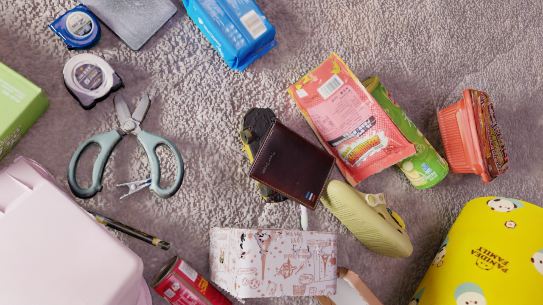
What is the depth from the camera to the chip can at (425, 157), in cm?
68.6
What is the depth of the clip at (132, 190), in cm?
54.3
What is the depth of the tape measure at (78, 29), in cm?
53.6
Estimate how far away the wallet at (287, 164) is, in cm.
59.3
